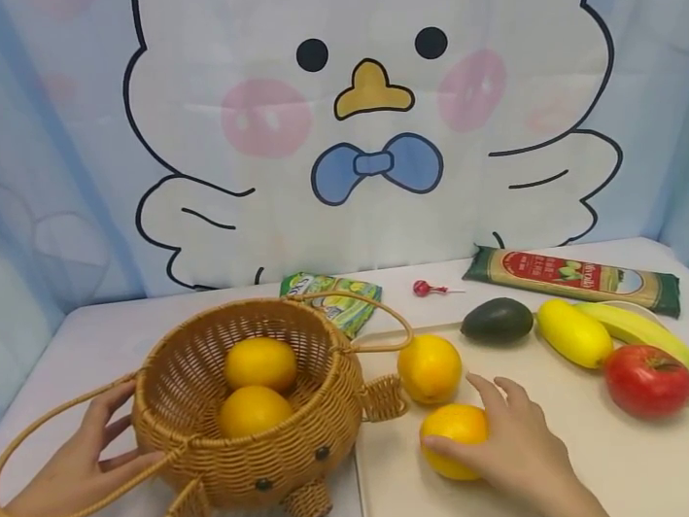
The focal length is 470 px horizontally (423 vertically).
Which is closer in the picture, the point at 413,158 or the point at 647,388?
the point at 647,388

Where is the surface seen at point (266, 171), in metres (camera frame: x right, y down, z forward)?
(-0.111, -0.137, 0.663)

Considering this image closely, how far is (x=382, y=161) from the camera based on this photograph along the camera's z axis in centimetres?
70.9

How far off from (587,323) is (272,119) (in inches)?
19.53

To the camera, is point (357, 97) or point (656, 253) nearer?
point (357, 97)

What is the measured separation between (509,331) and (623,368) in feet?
0.464

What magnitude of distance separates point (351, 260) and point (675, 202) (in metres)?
0.549

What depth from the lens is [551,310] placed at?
629 mm

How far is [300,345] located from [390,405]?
0.572ft

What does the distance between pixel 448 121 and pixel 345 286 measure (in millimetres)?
312

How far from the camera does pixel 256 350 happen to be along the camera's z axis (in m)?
0.565

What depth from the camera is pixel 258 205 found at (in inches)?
27.73

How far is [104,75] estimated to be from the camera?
0.571 meters

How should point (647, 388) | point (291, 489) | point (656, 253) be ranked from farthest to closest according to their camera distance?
point (656, 253) > point (647, 388) > point (291, 489)

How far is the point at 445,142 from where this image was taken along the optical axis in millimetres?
669

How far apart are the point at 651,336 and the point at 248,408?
1.614 feet

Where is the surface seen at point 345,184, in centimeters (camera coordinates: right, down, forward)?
(0.1, -12.3, 70.6)

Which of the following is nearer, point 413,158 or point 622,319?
point 622,319

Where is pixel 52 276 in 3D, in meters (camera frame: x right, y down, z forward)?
(-0.458, 0.032, 0.754)

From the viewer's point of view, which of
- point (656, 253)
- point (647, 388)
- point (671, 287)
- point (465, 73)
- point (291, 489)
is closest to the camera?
point (291, 489)

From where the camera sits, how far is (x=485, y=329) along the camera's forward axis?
629 mm

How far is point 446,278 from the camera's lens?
76.1cm

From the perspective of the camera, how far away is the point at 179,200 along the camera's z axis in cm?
72.5
